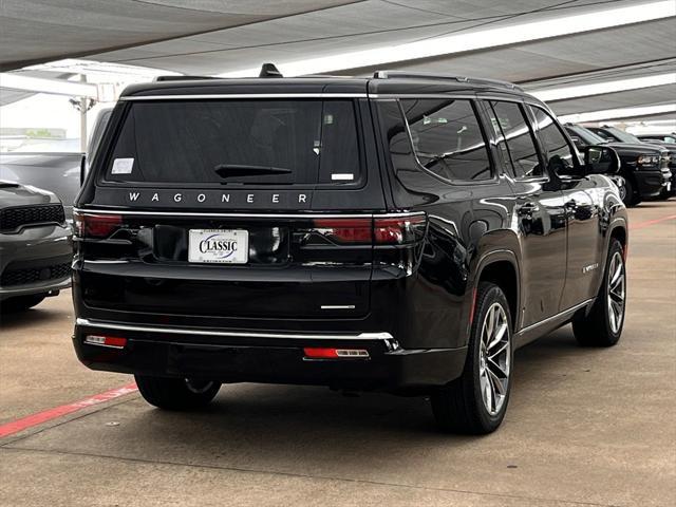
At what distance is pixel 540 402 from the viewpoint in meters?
6.68

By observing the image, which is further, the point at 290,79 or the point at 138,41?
the point at 138,41

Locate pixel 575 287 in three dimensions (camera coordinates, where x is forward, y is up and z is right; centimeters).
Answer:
(736, -20, 141)

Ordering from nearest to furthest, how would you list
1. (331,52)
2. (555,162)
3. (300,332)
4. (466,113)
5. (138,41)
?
(300,332) < (466,113) < (555,162) < (138,41) < (331,52)

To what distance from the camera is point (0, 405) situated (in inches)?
267

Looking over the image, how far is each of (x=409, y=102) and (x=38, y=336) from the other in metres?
4.66

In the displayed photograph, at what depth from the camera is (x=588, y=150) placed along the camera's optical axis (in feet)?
26.5

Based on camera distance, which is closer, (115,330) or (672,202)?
(115,330)

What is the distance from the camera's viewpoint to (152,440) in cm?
589

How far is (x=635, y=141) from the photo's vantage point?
26.0 m

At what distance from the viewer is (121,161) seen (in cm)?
559

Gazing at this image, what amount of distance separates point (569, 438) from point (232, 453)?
5.22 ft

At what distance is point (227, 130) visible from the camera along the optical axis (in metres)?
5.40

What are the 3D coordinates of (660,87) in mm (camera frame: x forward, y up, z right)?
(54938, 7396, 14347)

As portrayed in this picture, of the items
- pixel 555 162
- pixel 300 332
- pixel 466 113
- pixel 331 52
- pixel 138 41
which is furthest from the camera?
pixel 331 52

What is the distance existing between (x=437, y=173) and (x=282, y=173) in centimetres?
77

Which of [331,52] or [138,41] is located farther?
[331,52]

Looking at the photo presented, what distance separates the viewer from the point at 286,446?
5.77m

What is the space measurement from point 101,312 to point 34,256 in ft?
14.3

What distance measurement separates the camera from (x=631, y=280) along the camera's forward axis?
1248 cm

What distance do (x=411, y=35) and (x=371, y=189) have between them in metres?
22.4

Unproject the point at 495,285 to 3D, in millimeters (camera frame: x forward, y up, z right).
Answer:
(6016, -157, 769)

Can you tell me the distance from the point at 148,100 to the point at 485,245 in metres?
1.69
